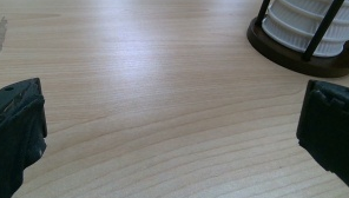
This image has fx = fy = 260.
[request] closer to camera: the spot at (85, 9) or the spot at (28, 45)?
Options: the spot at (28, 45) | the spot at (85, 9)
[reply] the spot at (28, 45)
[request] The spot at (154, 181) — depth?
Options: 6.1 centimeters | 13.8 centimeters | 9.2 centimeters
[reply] 13.8 centimeters
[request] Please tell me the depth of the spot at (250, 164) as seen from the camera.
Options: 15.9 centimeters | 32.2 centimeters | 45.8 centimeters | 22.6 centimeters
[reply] 15.9 centimeters
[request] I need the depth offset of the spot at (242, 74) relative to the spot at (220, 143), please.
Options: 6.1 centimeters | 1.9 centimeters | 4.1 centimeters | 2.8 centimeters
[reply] 6.1 centimeters
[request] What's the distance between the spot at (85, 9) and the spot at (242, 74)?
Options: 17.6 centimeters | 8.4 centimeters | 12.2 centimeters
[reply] 17.6 centimeters
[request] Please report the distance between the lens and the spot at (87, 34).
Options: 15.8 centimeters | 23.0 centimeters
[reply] 23.0 centimeters
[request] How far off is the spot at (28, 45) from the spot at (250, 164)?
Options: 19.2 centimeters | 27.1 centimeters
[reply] 19.2 centimeters
